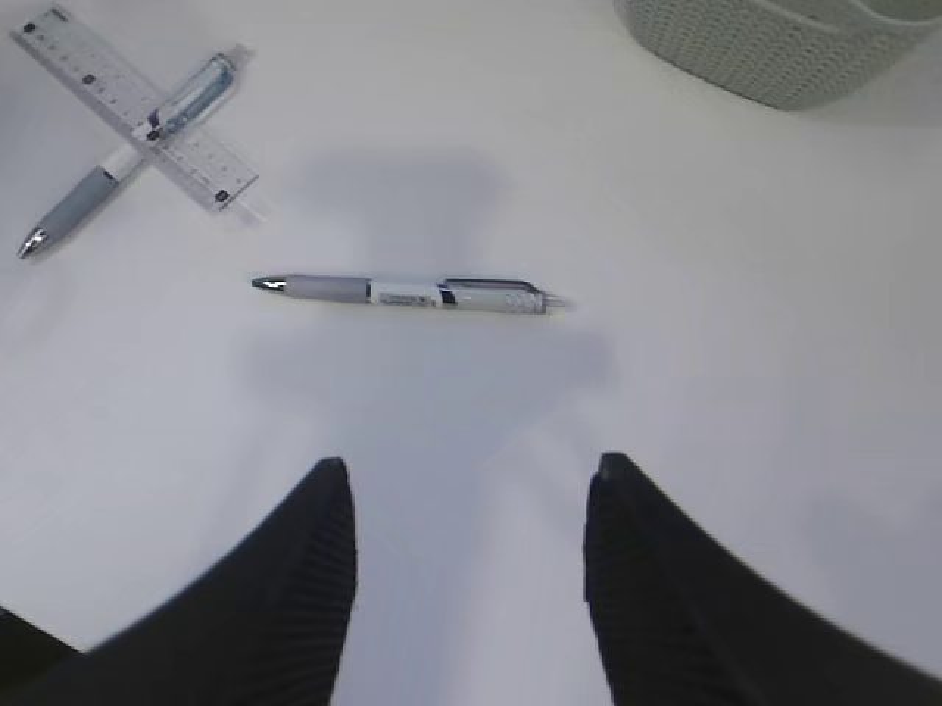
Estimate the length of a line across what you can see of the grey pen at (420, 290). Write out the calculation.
True span: about 14.6 cm
Endpoints: (253, 280), (560, 299)
Span in pixels = sqrt((560 - 253)^2 + (299 - 280)^2) = 308 px
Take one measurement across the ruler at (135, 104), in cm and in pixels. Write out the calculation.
True span: about 3.0 cm
Endpoints: (114, 129), (153, 84)
Span in pixels = sqrt((153 - 114)^2 + (129 - 84)^2) = 60 px
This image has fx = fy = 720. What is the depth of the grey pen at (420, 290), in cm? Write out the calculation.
Depth = focal length * true span / span in pixels = 720 * 14.6 / 308 = 34.1 cm
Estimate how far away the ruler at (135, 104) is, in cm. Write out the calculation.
Depth = focal length * true span / span in pixels = 720 * 3.0 / 60 = 36.0 cm
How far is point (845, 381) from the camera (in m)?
0.349
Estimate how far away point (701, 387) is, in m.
0.345
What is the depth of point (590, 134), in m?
0.378
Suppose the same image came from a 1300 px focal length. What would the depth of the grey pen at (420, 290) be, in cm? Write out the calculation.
Depth = focal length * true span / span in pixels = 1300 * 14.6 / 308 = 61.6 cm
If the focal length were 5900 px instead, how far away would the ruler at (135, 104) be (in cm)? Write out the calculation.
Depth = focal length * true span / span in pixels = 5900 * 3.0 / 60 = 295.0 cm
